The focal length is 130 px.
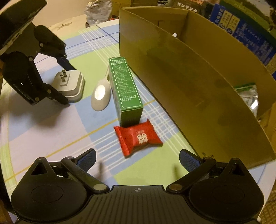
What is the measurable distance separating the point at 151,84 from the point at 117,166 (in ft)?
0.494

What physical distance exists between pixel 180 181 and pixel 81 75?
0.791 feet

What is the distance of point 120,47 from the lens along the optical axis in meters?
0.265

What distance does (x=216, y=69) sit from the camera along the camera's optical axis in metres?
0.283

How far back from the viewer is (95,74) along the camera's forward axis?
258 millimetres

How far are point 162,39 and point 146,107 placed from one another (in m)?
0.122

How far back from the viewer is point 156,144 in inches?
7.87

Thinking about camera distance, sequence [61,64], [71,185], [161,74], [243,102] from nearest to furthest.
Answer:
[71,185] → [243,102] → [161,74] → [61,64]

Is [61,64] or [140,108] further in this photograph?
[61,64]

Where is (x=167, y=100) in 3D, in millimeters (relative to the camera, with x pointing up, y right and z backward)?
(30, 49, -206)

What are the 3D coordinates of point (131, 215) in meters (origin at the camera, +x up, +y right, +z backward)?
(-0.037, -0.002, -0.040)

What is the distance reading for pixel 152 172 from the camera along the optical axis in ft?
0.584

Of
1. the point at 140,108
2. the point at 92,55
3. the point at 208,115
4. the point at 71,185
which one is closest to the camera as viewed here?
the point at 71,185

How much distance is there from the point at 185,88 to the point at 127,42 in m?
0.156

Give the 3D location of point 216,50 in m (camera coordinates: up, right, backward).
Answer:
(0.178, 0.203, -0.253)

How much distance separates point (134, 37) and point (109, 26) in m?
0.286

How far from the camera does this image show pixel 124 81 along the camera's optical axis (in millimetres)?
181

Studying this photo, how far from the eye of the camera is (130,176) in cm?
17.1

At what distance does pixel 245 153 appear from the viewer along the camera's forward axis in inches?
4.06

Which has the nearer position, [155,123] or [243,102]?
[243,102]

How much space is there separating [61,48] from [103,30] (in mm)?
246

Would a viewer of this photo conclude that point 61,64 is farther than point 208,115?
Yes

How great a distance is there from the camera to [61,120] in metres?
0.199
